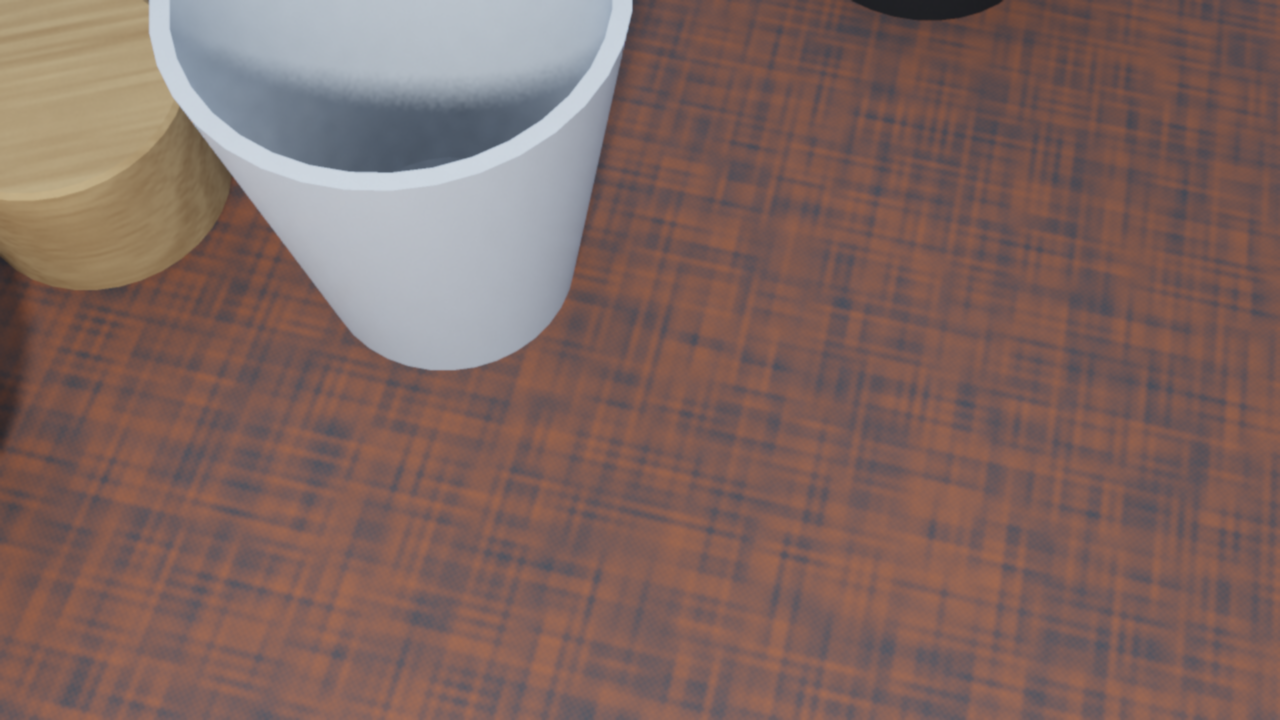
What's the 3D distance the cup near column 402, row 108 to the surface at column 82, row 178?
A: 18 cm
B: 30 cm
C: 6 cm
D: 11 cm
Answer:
C: 6 cm
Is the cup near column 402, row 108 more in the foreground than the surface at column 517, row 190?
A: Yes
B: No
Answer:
B: No
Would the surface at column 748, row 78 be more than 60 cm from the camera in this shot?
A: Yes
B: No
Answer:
B: No
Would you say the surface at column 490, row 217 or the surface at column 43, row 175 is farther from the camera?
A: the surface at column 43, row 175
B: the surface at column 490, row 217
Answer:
A: the surface at column 43, row 175
